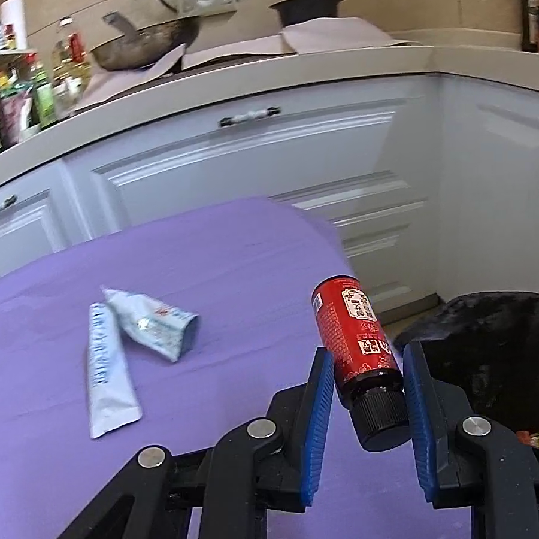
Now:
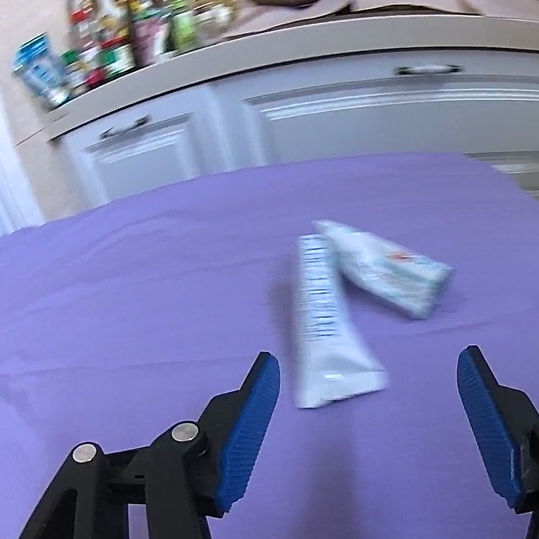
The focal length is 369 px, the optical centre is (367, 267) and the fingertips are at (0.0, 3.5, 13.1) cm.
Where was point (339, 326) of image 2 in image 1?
[110, 374]
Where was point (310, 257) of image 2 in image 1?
[95, 321]
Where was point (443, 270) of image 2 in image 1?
[187, 319]
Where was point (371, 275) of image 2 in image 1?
[142, 330]
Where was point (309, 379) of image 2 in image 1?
[94, 416]
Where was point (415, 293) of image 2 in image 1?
[172, 340]
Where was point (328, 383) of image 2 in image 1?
[104, 418]
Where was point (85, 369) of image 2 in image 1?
out of view
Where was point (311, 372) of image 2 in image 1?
[95, 411]
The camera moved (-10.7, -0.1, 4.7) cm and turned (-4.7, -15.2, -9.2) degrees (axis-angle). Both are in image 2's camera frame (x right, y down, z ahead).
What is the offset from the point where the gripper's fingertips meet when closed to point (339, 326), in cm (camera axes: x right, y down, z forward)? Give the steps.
Match in image 1: (110, 374)
Lens distortion: too large to triangulate
Depth ≈ 19.5 cm
Right of the camera = (x − centre x) × depth / focal length = (339 − 367) × 19.5 / 369 = -1.5 cm
Down from the camera = (y − centre y) × depth / focal length = (326 − 267) × 19.5 / 369 = 3.1 cm
From the fingertips = (right, down, depth) − fingertips = (-1.5, 3.1, 19.5) − (0.0, 3.5, 13.1) = (-1.5, -0.4, 6.4) cm
Would the fingertips close on that exact spot? no
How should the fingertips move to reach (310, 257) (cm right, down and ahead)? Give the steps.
Match in image 1: (95, 321)
Lens distortion: too large to triangulate
Depth ≈ 21.9 cm
Right of the camera = (x − centre x) × depth / focal length = (310 − 367) × 21.9 / 369 = -3.4 cm
Down from the camera = (y − centre y) × depth / focal length = (257 − 267) × 21.9 / 369 = -0.6 cm
From the fingertips = (right, down, depth) − fingertips = (-3.4, -0.6, 21.9) − (0.0, 3.5, 13.1) = (-3.4, -4.1, 8.8) cm
Would the fingertips close on that exact spot? no
